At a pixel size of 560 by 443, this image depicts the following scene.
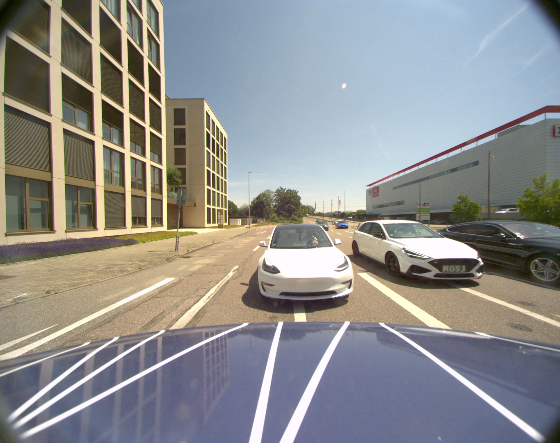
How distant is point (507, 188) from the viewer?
2325 inches

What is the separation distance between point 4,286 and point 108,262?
124 inches

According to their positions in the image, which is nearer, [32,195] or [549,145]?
[32,195]

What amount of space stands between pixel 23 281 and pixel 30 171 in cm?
933

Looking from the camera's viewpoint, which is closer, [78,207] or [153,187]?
[78,207]

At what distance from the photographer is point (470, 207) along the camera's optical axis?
35.9 meters

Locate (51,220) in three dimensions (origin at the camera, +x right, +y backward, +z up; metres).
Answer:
(-13.97, -11.97, 0.18)

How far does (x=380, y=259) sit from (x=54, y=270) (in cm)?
1114

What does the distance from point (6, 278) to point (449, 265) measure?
1228cm

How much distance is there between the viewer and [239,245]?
1412 centimetres

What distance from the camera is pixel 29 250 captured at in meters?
8.67

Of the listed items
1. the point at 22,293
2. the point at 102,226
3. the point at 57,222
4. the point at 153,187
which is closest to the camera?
the point at 22,293

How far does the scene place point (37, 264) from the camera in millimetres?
7787

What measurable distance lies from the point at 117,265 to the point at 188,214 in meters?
29.1

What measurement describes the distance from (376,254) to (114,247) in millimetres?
13691

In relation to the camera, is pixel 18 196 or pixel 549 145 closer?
pixel 18 196

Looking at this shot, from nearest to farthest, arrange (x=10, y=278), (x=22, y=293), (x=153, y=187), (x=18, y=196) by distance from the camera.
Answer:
(x=22, y=293), (x=10, y=278), (x=18, y=196), (x=153, y=187)

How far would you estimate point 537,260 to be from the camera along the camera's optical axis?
14.9 feet

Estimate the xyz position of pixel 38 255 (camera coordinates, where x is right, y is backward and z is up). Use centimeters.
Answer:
(-981, -796, -130)

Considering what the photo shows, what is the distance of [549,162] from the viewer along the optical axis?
165 ft

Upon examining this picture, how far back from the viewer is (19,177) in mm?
10450

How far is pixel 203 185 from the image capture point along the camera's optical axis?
115 feet

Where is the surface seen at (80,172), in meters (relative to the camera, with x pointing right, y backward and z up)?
(-13.98, -13.70, 3.54)
